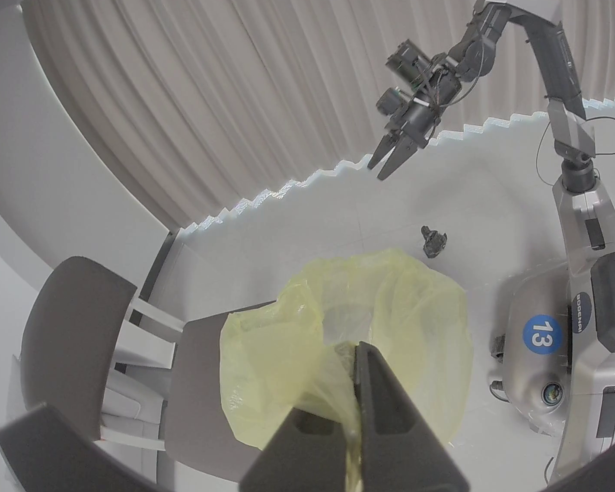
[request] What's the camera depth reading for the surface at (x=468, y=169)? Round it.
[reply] 101 cm
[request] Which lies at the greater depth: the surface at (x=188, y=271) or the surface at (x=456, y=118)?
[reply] the surface at (x=188, y=271)
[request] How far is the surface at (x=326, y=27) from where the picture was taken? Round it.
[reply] 88 cm
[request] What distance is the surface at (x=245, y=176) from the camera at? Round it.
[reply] 164 cm
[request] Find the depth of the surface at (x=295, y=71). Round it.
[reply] 108 cm
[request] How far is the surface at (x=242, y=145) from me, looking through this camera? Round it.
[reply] 143 cm
